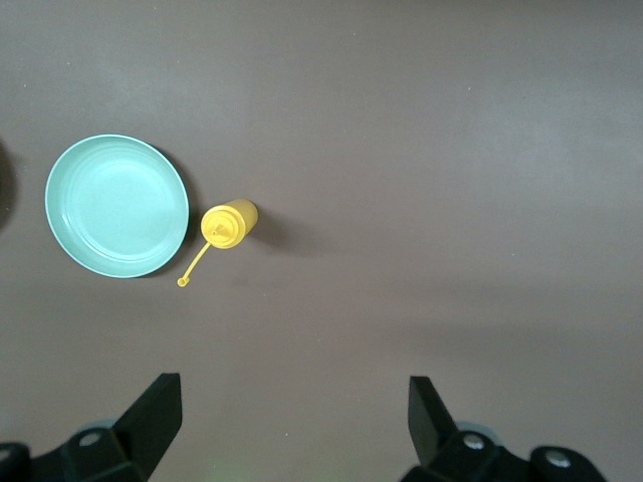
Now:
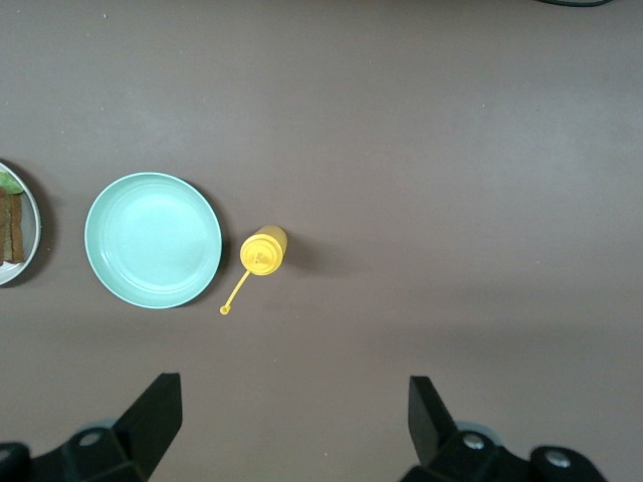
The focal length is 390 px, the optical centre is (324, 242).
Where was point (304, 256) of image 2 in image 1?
[275, 233]
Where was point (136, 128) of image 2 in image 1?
[104, 86]
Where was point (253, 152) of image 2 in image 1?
[227, 121]
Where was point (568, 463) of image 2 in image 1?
on the gripper
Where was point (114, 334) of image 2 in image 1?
[74, 302]
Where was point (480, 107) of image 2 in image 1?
[465, 90]
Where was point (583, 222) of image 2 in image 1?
[561, 217]
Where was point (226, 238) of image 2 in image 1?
[194, 209]
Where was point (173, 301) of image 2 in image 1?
[136, 271]
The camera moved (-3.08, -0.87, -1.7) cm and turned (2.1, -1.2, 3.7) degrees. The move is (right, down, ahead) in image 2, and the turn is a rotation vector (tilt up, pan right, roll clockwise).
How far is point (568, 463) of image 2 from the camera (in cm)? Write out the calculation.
Match in image 1: it moves with the camera, so can't triangulate
Depth: about 9.2 cm
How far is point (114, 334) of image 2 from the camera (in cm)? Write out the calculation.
Match in image 1: (74, 302)
Lens distortion: small
Corrected for the turn = (74, 302) rotated by (-2.1, 1.2, -3.7) degrees = (88, 332)
Parallax in x = 88 - 114 = -26 px
Pixels from centre = 88 - 324 = -236 px
Depth = (focal length * move right - pixels from centre * move ahead) / parallax = (390 * (-3.08) - (-236) * (-1.7)) / (-26) = (-1201.2 - 401.2) / (-26) = -1602.4 / (-26) = 61.6 cm
